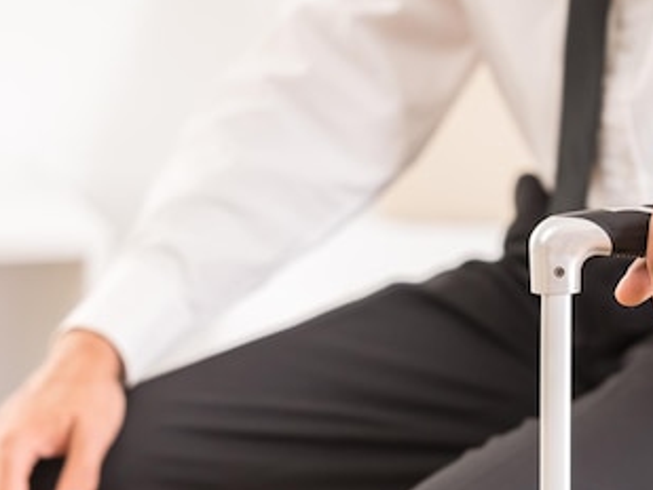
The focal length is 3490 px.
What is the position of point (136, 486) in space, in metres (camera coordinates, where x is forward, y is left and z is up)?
(2.64, 0.14, -0.18)

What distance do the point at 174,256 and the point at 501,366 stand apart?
0.29 m

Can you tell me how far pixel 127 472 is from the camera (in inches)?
104

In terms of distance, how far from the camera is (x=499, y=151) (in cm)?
420

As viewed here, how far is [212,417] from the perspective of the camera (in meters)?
2.70

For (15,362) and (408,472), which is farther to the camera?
(15,362)

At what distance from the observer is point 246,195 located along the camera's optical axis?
2.89 m

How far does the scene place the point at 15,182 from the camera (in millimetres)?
4130

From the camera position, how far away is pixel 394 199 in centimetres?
424

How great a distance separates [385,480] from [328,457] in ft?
0.18

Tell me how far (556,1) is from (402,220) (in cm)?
145

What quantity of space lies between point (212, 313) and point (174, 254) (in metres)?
0.07

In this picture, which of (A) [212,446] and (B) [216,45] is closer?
(A) [212,446]

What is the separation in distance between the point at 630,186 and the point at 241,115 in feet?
1.38

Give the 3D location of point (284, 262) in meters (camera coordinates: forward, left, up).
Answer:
(2.94, 0.04, -0.02)

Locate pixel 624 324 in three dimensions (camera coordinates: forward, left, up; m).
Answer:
(2.62, -0.22, -0.06)

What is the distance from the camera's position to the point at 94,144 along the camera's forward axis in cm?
429

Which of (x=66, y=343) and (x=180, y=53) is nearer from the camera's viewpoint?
(x=66, y=343)

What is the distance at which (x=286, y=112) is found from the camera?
2969 mm

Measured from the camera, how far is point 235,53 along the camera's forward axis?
4316 mm

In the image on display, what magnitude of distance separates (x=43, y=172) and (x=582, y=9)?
1.63 meters
